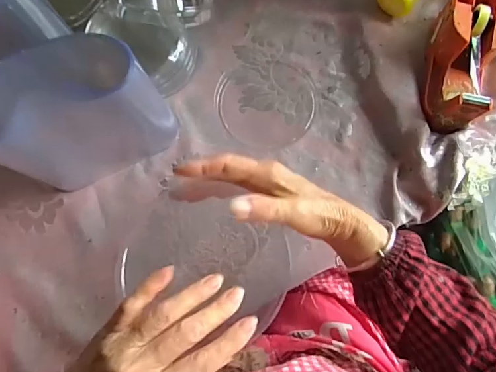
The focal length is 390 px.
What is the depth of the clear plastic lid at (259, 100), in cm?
49.2
